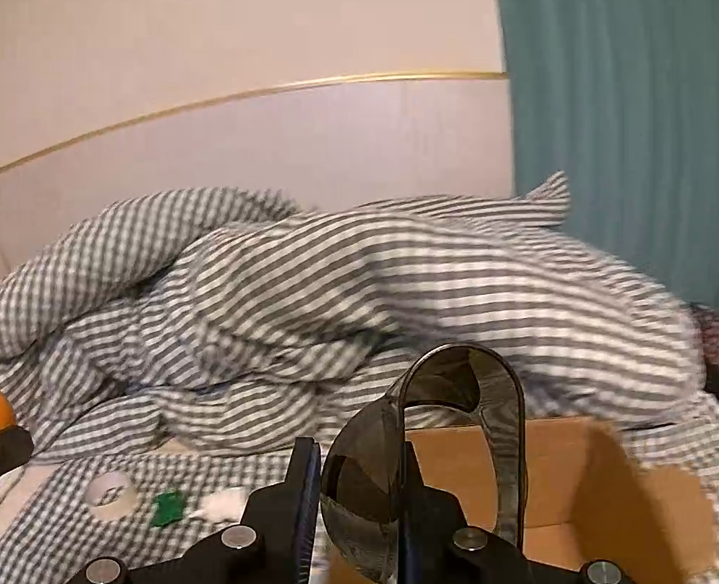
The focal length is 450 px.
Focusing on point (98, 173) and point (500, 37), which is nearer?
point (500, 37)

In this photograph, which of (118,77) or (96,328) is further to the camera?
(118,77)

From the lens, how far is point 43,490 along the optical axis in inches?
20.41

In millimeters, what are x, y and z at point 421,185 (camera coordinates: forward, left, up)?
(1375, -194, 337)

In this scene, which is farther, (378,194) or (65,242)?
(378,194)

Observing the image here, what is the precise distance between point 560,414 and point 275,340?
0.359 metres

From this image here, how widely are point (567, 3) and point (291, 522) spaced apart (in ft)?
5.500

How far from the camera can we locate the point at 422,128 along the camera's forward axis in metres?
1.311

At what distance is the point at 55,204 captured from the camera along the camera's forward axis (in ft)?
4.501

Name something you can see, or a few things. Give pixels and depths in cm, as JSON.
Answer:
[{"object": "cardboard box", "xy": [592, 488], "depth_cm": 37.3}]

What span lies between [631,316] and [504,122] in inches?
41.55

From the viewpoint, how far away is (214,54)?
1.222 metres

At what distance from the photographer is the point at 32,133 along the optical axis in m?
1.271

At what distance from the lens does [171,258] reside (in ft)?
2.142

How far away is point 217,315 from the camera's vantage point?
1.816ft

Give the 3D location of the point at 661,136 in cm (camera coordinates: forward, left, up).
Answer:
(133.8, -113.4, 62.1)

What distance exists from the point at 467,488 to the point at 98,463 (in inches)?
22.39

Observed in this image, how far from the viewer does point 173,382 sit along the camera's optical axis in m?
0.632
